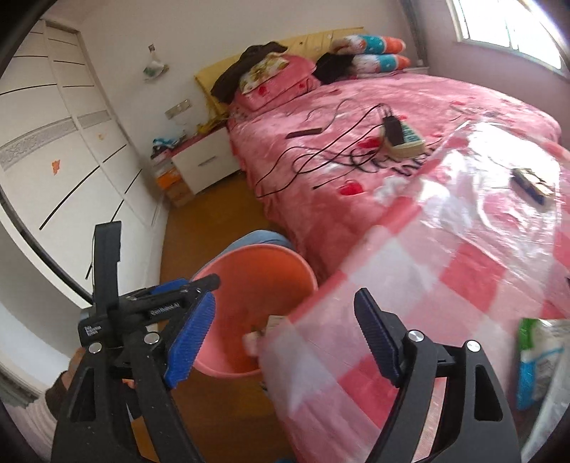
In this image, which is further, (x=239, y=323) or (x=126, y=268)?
(x=126, y=268)

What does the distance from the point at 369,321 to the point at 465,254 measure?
0.445 feet

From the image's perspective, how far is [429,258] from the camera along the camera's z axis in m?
0.162

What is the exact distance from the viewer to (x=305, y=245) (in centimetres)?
49.9

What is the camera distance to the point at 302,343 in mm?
146

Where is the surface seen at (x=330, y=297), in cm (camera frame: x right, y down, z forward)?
(3.2, 4.6, 15.9)

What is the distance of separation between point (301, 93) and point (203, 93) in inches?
35.76

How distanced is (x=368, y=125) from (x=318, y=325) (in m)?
0.722

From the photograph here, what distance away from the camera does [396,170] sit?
42.0 centimetres

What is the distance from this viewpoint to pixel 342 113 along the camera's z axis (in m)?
0.830

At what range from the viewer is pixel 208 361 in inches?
10.25

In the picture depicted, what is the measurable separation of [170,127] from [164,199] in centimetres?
69.7

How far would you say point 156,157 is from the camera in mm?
1512

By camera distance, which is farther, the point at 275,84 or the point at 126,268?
the point at 275,84

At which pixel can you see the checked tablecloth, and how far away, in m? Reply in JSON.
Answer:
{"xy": [445, 270], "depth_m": 0.148}

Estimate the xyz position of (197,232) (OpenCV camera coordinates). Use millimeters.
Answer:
(-621, -26, 1423)

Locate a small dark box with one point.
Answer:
[530, 185]

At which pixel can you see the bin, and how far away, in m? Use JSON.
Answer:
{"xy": [270, 263], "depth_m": 0.360}

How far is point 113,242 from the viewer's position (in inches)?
5.98

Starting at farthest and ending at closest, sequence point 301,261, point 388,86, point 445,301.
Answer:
point 388,86
point 301,261
point 445,301
